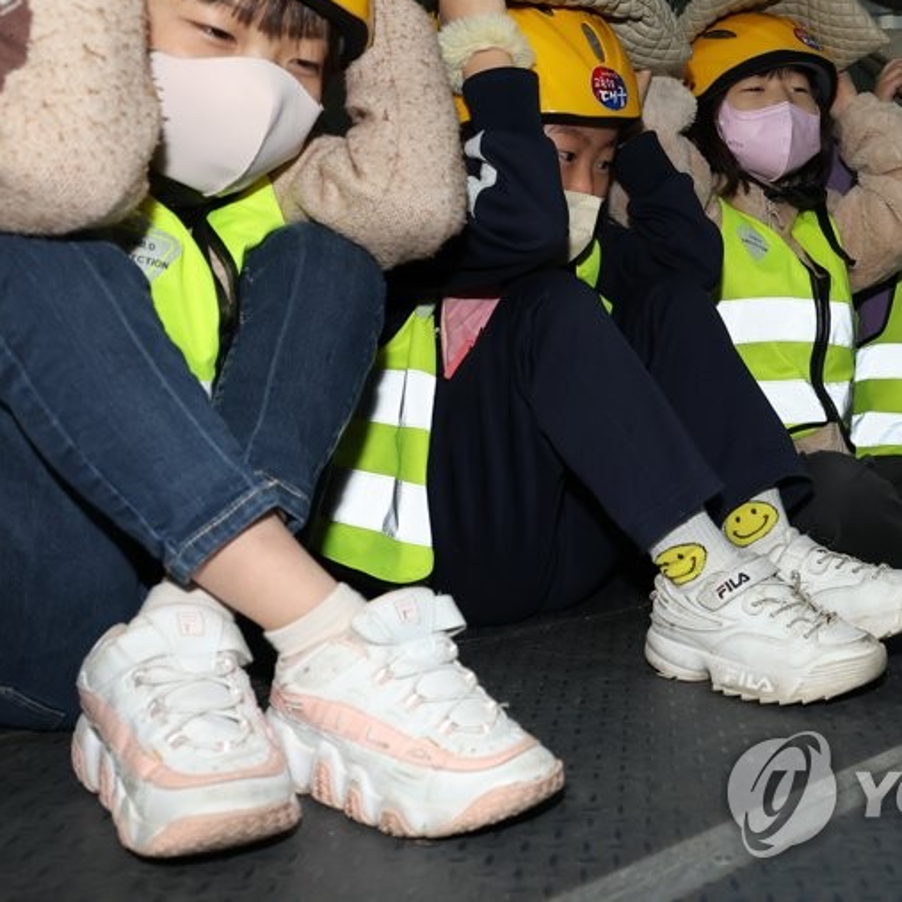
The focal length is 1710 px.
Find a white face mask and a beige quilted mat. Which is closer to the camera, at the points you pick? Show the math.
White face mask: at (228, 118), depth ≈ 138.7 cm
Beige quilted mat: at (789, 2), depth ≈ 223.1 cm
Depths: 138.7 < 223.1
Closer: white face mask
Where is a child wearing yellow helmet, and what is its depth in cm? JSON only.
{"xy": [157, 337], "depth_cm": 120.9}
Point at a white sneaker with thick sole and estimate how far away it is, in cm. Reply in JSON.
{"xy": [406, 726], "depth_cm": 117.7}
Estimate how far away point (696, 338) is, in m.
1.734
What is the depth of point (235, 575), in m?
1.196
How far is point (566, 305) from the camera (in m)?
1.598
